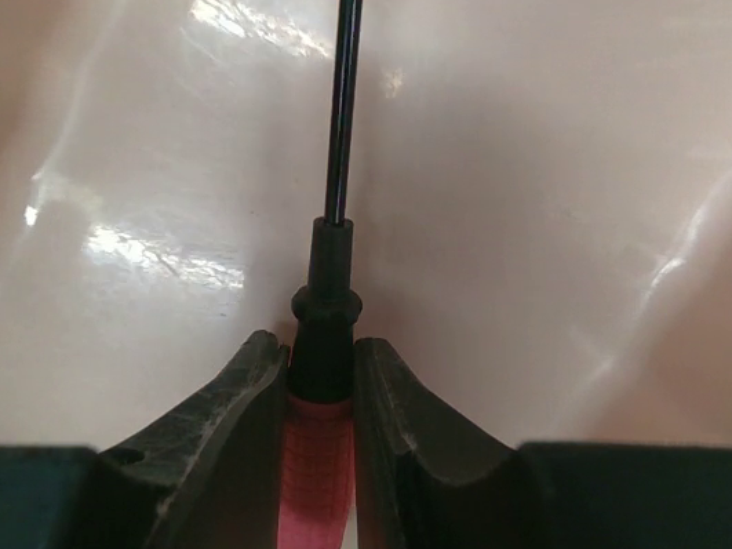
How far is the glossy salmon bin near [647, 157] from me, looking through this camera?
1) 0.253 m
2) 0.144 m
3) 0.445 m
2)
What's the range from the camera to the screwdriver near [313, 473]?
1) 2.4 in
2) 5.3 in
2)
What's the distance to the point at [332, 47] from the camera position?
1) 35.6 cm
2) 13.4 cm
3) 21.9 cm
2)
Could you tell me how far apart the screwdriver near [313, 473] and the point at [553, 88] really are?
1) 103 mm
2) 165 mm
1)
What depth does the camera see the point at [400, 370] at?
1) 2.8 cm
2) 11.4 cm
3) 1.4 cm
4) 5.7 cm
2)
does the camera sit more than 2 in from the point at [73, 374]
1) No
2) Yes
2)
